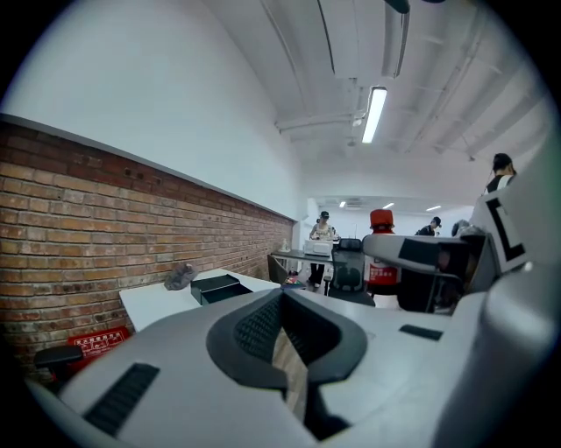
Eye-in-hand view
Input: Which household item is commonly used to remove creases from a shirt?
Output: A clothes iron
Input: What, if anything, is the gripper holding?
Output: Nothing that can be seen
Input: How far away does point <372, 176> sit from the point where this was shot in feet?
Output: 9.1
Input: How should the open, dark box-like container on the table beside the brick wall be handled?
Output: It should be gripped firmly by a side wall and kept level so that anything inside does not spill out.
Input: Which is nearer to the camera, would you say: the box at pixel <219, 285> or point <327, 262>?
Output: box at pixel <219, 285>
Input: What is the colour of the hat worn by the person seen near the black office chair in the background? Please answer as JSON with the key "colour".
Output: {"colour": "red"}
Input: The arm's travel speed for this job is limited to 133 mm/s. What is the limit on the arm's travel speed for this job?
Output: The arm's travel speed is limited to 133 mm/s.
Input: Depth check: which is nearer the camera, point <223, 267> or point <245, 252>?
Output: point <223, 267>
